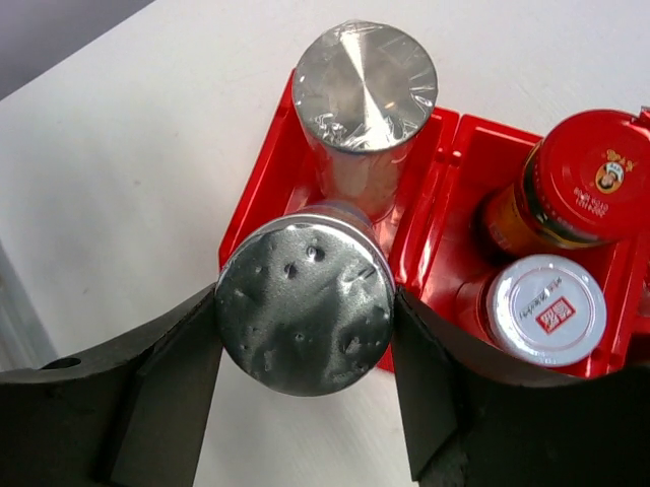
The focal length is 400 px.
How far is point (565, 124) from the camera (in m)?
0.193
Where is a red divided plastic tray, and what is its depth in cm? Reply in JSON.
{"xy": [463, 159], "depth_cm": 25.6}
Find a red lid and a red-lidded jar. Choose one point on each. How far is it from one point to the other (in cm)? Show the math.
Red lid: pixel (592, 167), depth: about 18.7 cm
Red-lidded jar: pixel (579, 193), depth: about 18.6 cm
Gap in the image plane: about 1.4 cm
Depth gap = 18.7 - 18.6 = 0.1 cm
Straight-line distance = sqrt(gap in the image plane^2 + depth gap^2) = sqrt(1.4^2 + 0.1^2) = 1.4 cm
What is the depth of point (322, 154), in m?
0.200
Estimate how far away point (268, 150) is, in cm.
26.7
